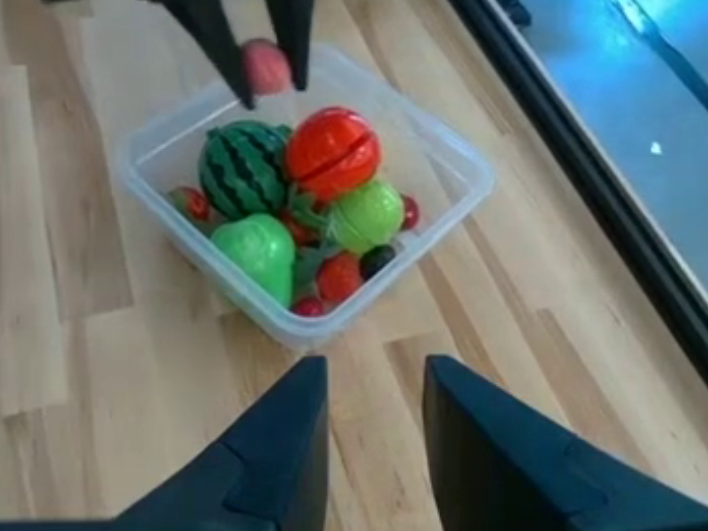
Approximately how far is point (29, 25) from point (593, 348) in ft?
1.605

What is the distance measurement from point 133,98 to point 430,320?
275 mm

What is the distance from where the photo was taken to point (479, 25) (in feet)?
1.936

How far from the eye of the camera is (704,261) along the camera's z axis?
176.7 cm

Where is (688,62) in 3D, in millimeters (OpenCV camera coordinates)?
(1112, -678, 2266)

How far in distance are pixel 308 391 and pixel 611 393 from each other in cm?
36.6

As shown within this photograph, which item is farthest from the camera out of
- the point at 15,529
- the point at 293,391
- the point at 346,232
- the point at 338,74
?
the point at 338,74

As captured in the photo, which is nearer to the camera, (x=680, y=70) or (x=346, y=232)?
(x=346, y=232)

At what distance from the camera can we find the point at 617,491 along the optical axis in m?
0.064

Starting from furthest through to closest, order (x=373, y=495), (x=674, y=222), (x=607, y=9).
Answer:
(x=607, y=9) → (x=674, y=222) → (x=373, y=495)

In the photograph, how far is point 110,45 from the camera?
51.5cm

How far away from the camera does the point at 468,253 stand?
45.7 cm

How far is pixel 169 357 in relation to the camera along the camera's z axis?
1.230 ft

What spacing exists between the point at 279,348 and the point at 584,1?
238.3cm

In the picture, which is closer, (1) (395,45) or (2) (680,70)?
(1) (395,45)

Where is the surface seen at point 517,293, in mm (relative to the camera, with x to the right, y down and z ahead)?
(107, 19, 443)

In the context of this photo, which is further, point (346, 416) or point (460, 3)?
point (460, 3)

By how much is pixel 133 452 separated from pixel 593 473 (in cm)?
31.8

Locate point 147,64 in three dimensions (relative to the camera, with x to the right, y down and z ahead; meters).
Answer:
(-0.163, -0.158, 0.509)

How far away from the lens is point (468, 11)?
0.600m

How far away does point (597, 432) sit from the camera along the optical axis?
1.301 ft

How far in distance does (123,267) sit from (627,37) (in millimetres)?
2303

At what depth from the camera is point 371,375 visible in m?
0.392
